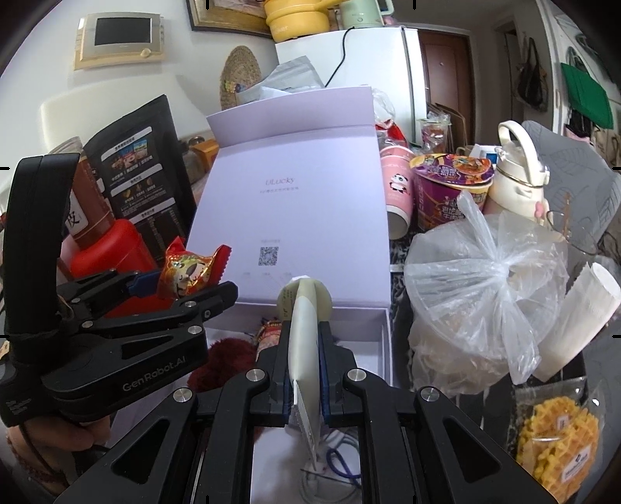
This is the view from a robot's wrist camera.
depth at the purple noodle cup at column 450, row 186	0.247 m
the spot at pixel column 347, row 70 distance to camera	0.591 m
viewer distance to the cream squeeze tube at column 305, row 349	0.088 m
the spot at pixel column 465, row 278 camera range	0.142 m
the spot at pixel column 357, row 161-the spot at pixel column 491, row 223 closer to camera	The spot at pixel column 491, row 223
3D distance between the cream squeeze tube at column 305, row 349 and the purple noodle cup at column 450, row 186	0.274 m
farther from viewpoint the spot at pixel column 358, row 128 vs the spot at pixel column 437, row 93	The spot at pixel column 437, row 93
